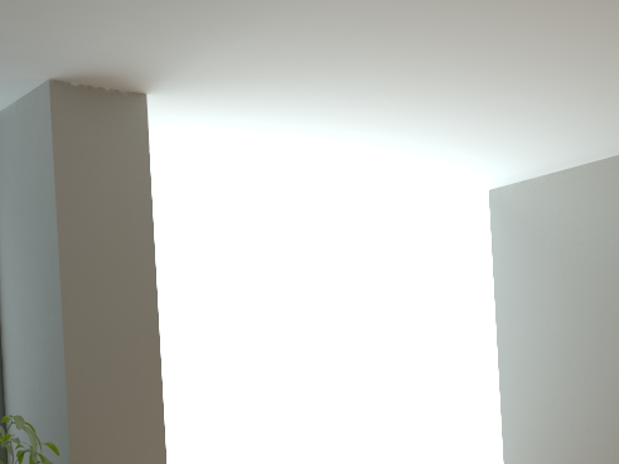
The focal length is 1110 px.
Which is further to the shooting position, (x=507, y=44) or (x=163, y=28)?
(x=507, y=44)

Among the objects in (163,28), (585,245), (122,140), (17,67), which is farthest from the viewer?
(585,245)

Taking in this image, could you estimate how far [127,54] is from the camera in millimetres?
5909

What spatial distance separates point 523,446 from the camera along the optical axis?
9.31m

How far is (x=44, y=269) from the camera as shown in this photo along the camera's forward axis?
618 centimetres

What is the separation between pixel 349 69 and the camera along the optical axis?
638 cm

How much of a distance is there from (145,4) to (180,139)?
2.36 meters

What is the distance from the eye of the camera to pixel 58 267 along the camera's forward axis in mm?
6042

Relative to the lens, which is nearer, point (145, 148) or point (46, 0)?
point (46, 0)

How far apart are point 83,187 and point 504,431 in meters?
4.81

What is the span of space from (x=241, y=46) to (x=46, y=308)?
5.79ft

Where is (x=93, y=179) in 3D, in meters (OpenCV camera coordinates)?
(-1.19, -0.28, 6.26)

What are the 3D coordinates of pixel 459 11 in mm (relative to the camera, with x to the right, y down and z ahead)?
(718, -1034, 5614)

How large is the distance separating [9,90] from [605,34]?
3219mm

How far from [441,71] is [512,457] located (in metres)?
4.15

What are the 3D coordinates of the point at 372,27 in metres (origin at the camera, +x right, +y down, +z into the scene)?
(0.31, -0.99, 5.74)

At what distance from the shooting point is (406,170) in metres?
8.93

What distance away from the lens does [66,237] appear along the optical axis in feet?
20.0

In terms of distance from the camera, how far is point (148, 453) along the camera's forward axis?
615 centimetres

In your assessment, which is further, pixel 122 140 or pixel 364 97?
pixel 364 97

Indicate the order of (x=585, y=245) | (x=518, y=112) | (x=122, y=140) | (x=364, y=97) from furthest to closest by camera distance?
1. (x=585, y=245)
2. (x=518, y=112)
3. (x=364, y=97)
4. (x=122, y=140)

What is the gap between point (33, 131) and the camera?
6.35m

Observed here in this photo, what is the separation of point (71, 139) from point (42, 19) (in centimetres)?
98
